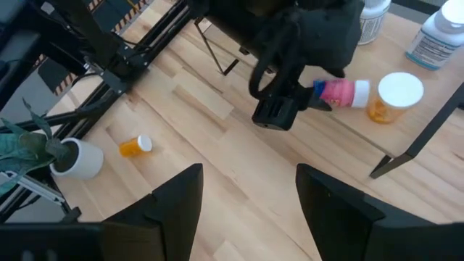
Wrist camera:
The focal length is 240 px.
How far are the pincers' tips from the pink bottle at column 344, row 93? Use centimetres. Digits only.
26.8
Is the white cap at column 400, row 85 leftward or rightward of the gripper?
right
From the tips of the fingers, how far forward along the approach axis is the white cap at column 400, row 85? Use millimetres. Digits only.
179
